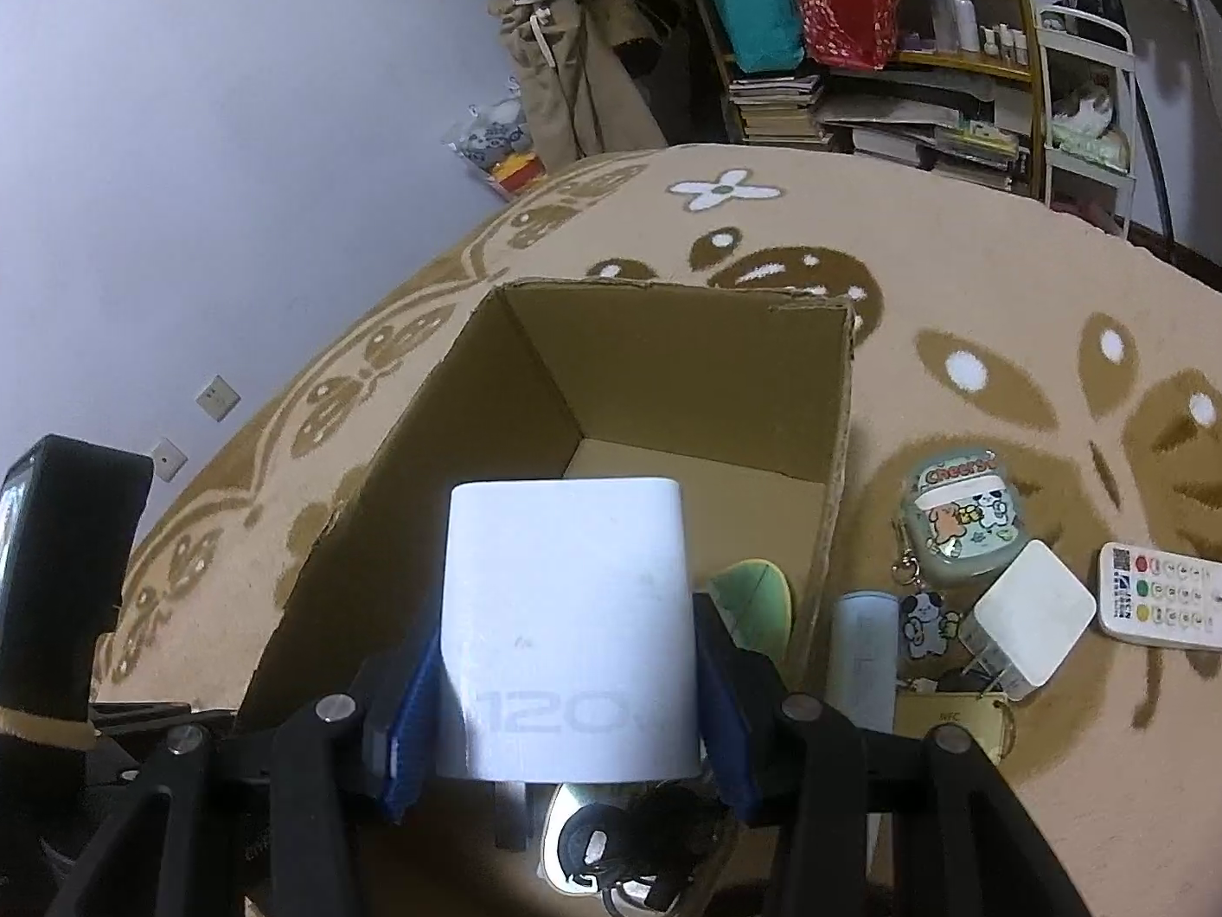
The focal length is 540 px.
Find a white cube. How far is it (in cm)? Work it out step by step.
Position in the image: (566, 629)
Endpoints: (441, 630), (693, 630)
Size in the image = 693 - 441 = 252 px
Real size ≈ 4.8 cm
Distance = focal length × real size / size in the image = 540 × 4.8 / 252 = 10.3 cm
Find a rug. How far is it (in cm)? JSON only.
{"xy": [1013, 329], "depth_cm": 22.0}
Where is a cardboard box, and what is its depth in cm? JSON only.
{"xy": [715, 391], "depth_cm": 20.7}
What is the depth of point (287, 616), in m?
0.151
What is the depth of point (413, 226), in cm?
118.2
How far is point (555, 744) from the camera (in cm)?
8.6
